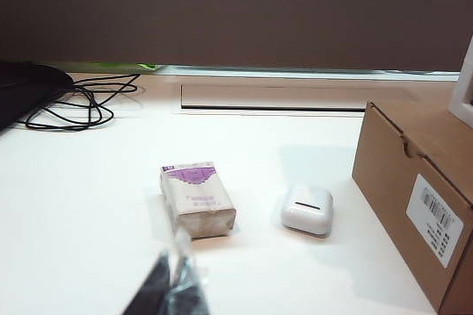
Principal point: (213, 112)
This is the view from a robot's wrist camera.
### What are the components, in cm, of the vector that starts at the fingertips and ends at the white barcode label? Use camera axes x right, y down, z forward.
(17.3, 4.3, 20.2)

